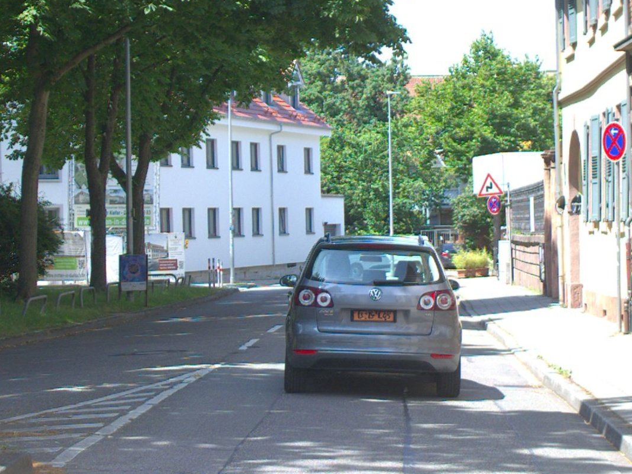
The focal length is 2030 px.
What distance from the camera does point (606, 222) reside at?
127ft

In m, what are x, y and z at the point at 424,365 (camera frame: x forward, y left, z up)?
(19.08, -1.01, -1.19)

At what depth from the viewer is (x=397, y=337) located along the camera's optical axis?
19.1 m

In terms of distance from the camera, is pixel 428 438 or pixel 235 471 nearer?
pixel 235 471

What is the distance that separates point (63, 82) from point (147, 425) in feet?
94.6

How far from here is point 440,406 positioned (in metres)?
19.4

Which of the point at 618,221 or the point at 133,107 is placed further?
the point at 133,107

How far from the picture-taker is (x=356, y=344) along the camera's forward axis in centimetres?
1908

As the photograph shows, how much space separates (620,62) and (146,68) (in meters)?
15.9

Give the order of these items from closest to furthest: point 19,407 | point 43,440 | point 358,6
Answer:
point 43,440, point 19,407, point 358,6

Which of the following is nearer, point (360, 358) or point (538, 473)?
point (538, 473)

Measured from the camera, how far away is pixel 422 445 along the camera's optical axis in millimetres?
15701

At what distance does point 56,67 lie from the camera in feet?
147

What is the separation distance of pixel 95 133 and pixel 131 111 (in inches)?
50.3

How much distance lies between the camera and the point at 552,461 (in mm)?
14733

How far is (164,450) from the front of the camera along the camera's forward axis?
14.7 m

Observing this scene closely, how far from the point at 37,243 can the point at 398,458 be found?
105ft

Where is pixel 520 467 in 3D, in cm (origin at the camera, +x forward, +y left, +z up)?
(1435, -143, -161)

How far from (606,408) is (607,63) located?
21282mm

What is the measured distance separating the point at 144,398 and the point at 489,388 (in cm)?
479

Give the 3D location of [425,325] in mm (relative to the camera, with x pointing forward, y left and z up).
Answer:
(19126, -1026, -822)

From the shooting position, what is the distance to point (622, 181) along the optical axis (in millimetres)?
36239

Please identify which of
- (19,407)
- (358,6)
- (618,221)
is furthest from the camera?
(358,6)
